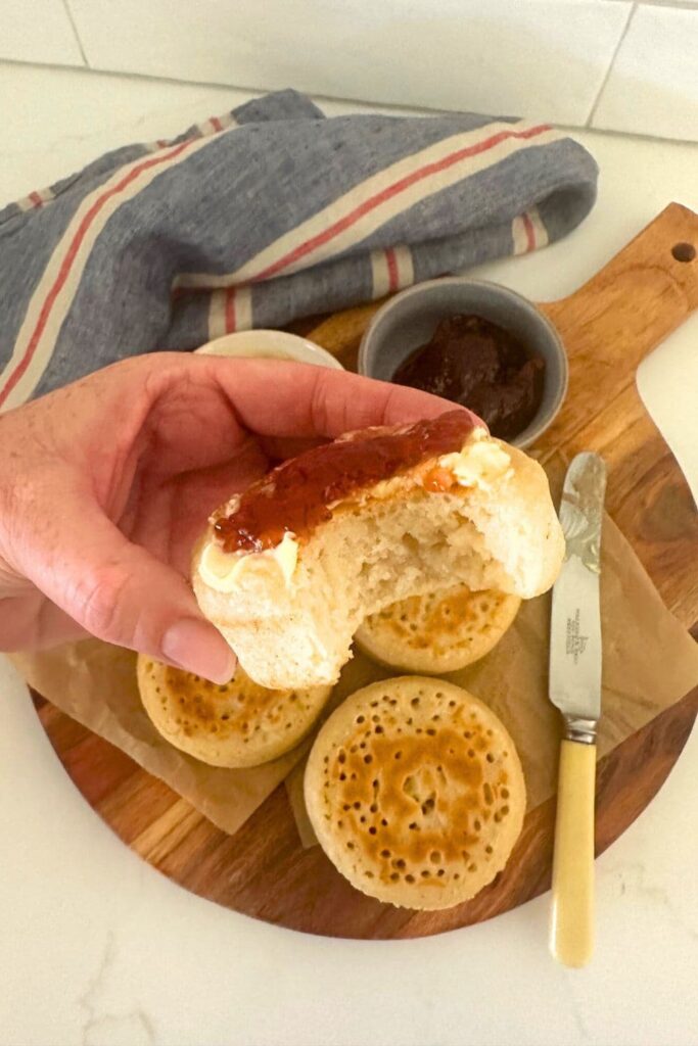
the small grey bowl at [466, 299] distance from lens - 19.8 inches
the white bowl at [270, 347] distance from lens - 19.7 inches
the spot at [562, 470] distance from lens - 19.9 inches
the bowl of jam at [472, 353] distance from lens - 19.3 inches
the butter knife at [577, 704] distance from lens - 18.4 inches
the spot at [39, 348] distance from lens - 19.7 inches
